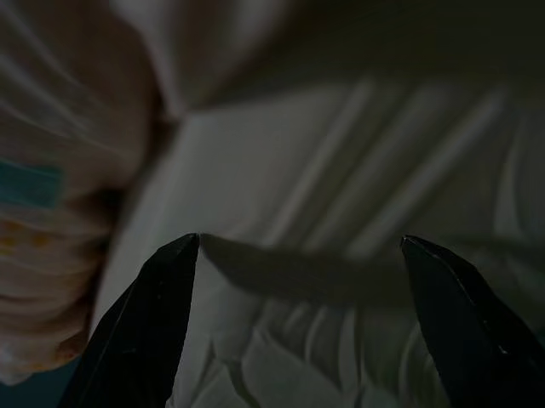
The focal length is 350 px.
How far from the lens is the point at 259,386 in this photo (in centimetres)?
14.3

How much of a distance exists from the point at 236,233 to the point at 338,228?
0.117ft

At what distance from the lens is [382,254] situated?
122 mm

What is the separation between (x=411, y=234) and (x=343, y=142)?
0.140 feet

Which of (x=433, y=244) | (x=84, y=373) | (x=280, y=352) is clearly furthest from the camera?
(x=280, y=352)

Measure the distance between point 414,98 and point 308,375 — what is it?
115 millimetres

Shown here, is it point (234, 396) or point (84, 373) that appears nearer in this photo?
point (84, 373)

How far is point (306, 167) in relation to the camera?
107 millimetres

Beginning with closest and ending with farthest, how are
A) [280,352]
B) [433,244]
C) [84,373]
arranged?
[84,373], [433,244], [280,352]

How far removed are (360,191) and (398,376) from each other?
9.0 centimetres

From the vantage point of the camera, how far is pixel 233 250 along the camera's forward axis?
0.409 feet

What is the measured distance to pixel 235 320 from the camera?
132 millimetres

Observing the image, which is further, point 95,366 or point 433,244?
point 433,244

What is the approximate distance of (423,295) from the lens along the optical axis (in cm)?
10.0

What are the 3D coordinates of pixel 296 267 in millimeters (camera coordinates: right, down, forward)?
(7, 26, 126)

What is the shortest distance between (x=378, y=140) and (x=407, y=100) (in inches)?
0.53

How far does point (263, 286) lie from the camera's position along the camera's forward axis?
12.8 cm

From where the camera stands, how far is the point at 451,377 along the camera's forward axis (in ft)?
0.280

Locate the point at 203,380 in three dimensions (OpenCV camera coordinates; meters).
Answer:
(-0.031, 0.076, 0.142)

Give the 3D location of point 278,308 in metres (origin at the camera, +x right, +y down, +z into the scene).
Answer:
(0.000, 0.043, 0.132)

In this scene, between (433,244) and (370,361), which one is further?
(370,361)

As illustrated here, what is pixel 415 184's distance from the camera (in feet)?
0.363

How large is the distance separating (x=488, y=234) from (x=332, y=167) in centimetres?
6.5
